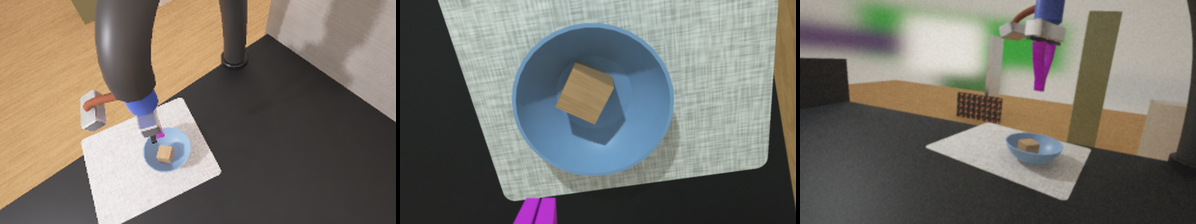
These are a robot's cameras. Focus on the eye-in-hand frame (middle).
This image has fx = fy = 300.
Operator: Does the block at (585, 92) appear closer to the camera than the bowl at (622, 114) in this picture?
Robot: Yes
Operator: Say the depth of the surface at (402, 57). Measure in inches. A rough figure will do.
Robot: 10
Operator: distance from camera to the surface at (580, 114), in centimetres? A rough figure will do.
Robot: 23
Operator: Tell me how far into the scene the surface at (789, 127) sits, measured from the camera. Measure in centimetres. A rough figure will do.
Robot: 97
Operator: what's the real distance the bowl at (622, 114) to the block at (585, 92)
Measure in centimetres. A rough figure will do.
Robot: 6
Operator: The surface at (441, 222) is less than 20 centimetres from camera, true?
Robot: No
